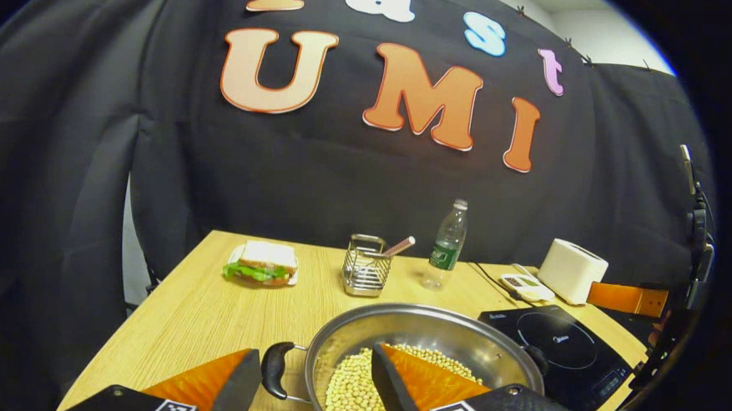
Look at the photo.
> distance from the point at 488,145 to the desk seen at 198,317? Roughly is fine. Write numbers in words.
ninety-five centimetres
> How far do you reckon the point at 271,218 is from the point at 375,331? Roughly is fine. Write numbers in words.
fifty-six centimetres
> I want to know how far the point at 271,218 is from the camera. Roughly is fine. Write numbers in words.
seventy-seven centimetres
> What's nearer the camera in this picture, the desk seen at 198,317 or the point at 358,236?
the desk seen at 198,317
> Is the point at 166,183 at less than 28 centimetres from the camera? (Y/N)
N
> How far is the point at 358,236 away from the point at 128,97? Roughly is fine. Write numbers in words.
seventy-seven centimetres
> How far off is the point at 327,97 from whoever took this picture? Roughly is fine. Write numbers in words.
sixty-nine centimetres
